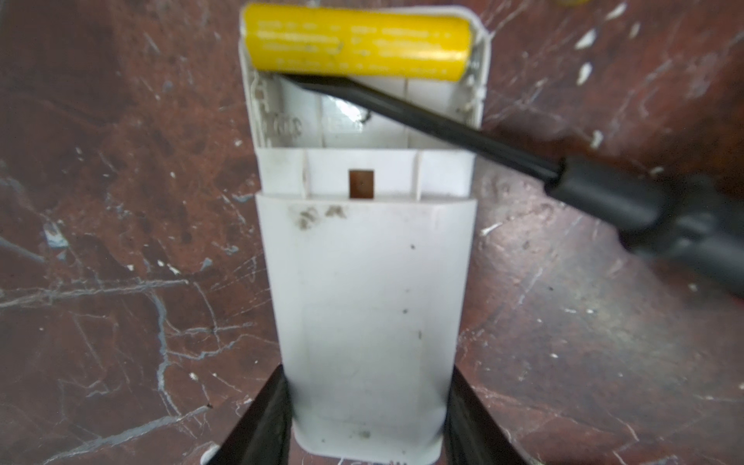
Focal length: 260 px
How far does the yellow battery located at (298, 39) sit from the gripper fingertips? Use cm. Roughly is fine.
10 cm
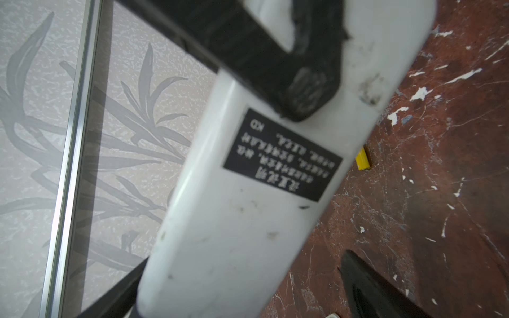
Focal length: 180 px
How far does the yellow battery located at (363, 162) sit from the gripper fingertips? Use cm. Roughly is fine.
15 cm
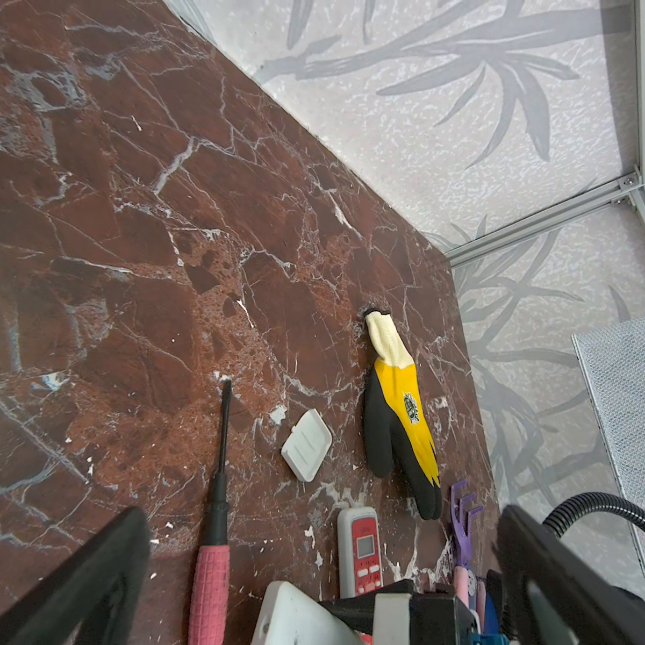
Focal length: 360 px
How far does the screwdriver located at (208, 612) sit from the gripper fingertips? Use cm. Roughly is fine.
18 cm
